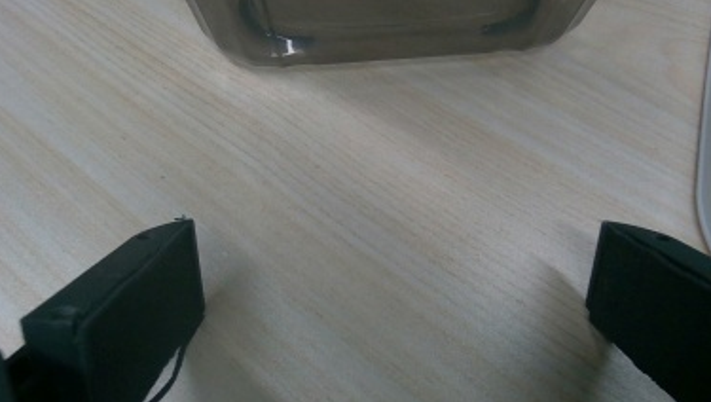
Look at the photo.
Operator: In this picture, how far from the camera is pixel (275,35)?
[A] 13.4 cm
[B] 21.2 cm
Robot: A
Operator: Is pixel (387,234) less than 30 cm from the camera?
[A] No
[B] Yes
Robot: B
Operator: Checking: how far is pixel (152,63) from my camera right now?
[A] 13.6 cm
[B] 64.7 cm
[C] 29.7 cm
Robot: A
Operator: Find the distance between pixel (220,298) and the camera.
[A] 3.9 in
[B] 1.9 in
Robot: A
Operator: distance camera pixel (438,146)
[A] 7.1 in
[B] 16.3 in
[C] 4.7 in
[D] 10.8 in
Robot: C
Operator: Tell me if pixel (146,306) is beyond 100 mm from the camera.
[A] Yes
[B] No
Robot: B
